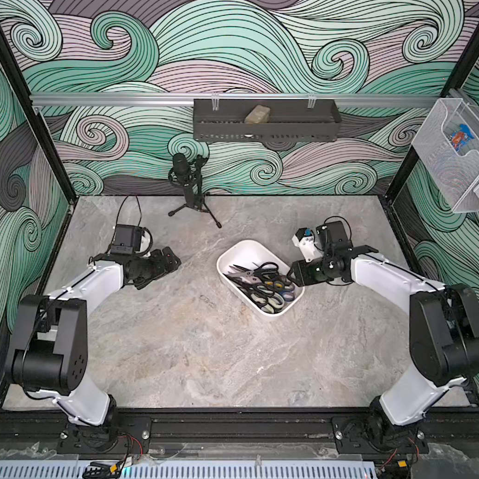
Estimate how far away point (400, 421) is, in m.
0.61
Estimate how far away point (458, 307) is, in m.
0.51
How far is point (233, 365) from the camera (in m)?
0.85
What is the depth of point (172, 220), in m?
1.17
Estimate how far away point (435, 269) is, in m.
1.03
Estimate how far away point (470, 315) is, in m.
0.48
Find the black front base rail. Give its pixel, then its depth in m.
(232, 429), 0.763 m
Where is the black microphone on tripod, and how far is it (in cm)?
(186, 171), 98.2 cm
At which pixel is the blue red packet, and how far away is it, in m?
(463, 134), 0.851 m
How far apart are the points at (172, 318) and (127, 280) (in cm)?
28.0
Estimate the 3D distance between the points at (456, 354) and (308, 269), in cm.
39.5
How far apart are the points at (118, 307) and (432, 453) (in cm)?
82.0
